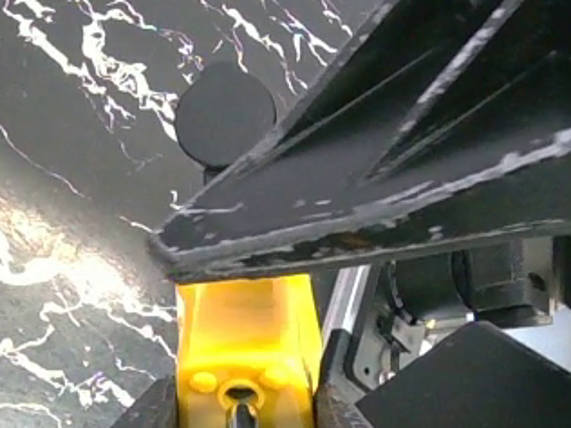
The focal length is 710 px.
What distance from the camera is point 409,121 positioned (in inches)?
4.57

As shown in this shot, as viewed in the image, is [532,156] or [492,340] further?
[492,340]

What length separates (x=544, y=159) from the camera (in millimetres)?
97

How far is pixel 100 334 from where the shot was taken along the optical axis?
1.218 feet

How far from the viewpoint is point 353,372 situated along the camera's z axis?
49.6 cm

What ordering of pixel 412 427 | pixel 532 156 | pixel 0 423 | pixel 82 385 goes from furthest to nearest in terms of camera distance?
pixel 82 385
pixel 0 423
pixel 412 427
pixel 532 156

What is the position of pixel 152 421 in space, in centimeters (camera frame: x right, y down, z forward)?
(-2.1, 3.3, 10.9)

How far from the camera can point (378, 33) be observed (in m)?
0.134

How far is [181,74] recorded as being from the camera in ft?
1.505

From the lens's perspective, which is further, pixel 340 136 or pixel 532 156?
pixel 340 136

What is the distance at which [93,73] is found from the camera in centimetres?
41.1

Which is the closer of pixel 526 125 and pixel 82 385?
pixel 526 125

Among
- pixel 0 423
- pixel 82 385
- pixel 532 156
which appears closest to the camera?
pixel 532 156

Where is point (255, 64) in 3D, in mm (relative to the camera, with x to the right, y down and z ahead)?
(-22, -104, 511)

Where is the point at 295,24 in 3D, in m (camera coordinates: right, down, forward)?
(0.007, -0.141, 0.554)

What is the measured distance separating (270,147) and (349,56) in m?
0.022

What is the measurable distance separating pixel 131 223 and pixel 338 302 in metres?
0.184

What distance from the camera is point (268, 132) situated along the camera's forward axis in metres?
0.142

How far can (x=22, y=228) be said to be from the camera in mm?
355

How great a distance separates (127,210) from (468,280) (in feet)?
0.800

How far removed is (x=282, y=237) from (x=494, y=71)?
0.149ft

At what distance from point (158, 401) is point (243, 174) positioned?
0.140 ft

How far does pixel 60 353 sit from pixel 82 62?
16.5 centimetres
